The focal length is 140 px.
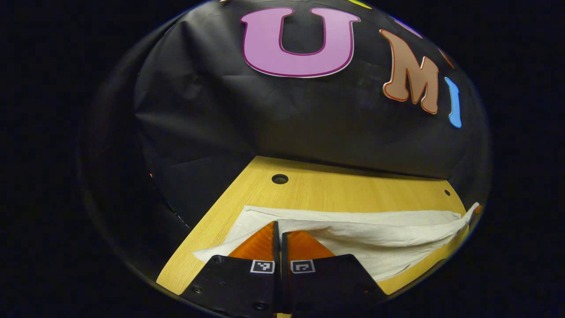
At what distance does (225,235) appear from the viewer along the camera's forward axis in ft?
0.823

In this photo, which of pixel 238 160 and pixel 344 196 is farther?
pixel 238 160

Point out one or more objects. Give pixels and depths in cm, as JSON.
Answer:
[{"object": "black booth wall", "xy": [287, 123], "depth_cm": 39.6}, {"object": "wooden table", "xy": [335, 190], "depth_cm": 40.7}]

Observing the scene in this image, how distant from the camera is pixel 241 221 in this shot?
28.9 centimetres

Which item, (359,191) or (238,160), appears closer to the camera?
(359,191)

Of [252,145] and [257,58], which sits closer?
[257,58]

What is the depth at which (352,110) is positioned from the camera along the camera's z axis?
1.045 feet

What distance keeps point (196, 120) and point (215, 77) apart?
0.178 m

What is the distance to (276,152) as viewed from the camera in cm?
50.3

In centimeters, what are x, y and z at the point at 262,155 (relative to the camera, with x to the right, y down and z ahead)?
(-7.7, -2.3, 53.7)

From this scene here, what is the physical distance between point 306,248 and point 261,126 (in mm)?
400

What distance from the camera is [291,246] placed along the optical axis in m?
0.092

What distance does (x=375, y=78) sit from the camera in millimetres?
233

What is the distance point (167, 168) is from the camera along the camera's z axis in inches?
16.23

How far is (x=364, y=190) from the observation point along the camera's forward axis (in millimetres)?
400

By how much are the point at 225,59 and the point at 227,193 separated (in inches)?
17.37

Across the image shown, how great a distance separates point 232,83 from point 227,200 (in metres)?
0.374

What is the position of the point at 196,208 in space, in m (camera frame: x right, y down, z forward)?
(-0.395, 0.246, 0.527)
